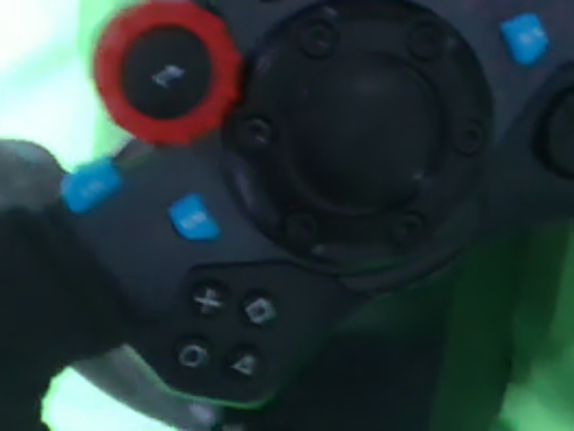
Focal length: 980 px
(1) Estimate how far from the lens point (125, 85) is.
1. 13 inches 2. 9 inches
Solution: 2. 9 inches
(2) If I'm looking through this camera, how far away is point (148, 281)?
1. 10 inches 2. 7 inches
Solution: 1. 10 inches
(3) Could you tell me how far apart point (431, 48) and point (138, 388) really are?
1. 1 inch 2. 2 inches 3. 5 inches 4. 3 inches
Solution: 3. 5 inches
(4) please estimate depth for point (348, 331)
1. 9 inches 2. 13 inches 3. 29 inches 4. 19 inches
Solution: 2. 13 inches
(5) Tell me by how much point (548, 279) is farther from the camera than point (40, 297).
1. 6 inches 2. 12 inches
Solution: 1. 6 inches
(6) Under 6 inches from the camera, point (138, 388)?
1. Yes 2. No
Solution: 2. No
